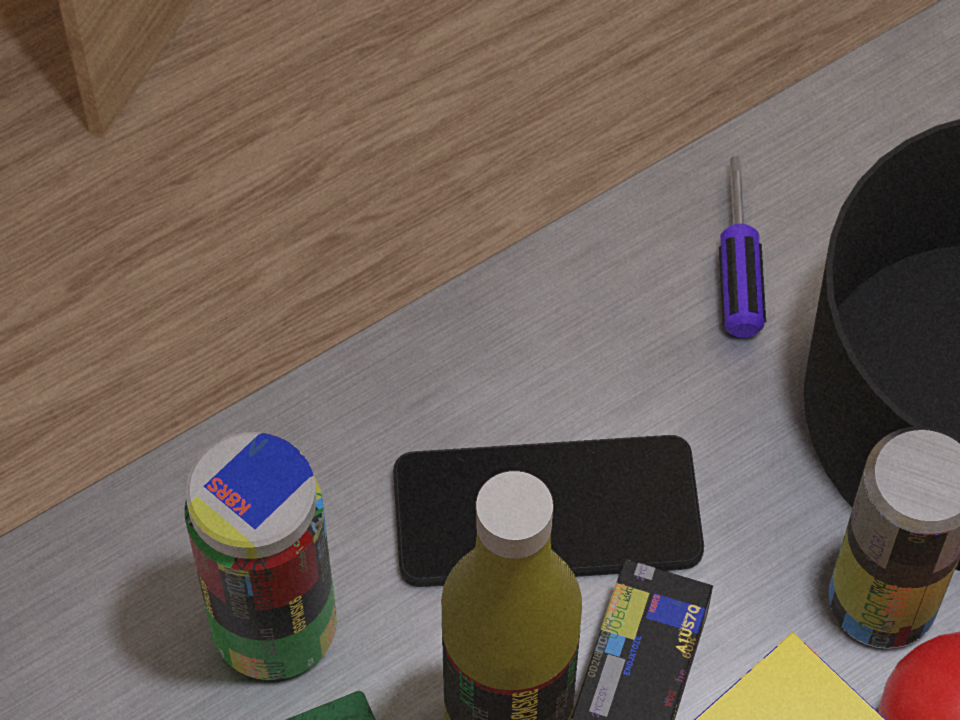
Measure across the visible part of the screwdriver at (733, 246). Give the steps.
True size ≈ 2.2 cm
Opposite edges: (719, 248), (761, 245)
Size in pixels = √((761 - 719)² + (248 - 245)²) = 42 px
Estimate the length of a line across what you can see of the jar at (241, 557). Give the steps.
True size ≈ 5.9 cm
Opposite edges: (195, 564), (328, 547)
Size in pixels = √((328 - 195)² + (564 - 547)²) = 134 px
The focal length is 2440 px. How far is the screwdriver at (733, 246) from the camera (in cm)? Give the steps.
Distance = focal length · true size / size in pixels = 2440 · 2.2 / 42 = 127.8 cm
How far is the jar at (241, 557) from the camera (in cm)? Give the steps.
Distance = focal length · true size / size in pixels = 2440 · 5.9 / 134 = 107.4 cm
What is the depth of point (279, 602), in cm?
108.5
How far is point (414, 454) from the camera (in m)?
1.22
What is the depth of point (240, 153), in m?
2.06
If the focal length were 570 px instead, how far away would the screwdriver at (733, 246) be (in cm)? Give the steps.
Distance = focal length · true size / size in pixels = 570 · 2.2 / 42 = 29.9 cm
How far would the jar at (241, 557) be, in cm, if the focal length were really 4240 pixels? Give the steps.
Distance = focal length · true size / size in pixels = 4240 · 5.9 / 134 = 186.7 cm
